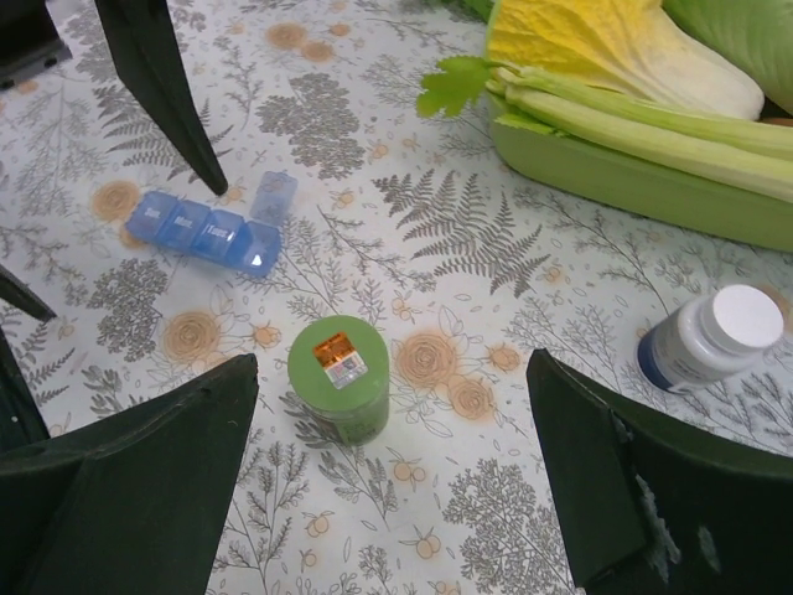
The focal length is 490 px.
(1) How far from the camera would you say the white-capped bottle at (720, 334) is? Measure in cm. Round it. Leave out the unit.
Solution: 27
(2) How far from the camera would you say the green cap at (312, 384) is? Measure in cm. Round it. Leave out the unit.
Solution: 23
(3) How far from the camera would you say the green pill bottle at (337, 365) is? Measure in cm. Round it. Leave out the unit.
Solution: 23
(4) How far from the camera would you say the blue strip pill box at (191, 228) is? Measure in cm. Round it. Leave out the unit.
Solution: 36
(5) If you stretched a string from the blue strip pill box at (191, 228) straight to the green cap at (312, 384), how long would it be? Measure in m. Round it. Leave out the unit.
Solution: 0.20
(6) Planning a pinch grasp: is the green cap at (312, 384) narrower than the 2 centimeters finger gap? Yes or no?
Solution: No.
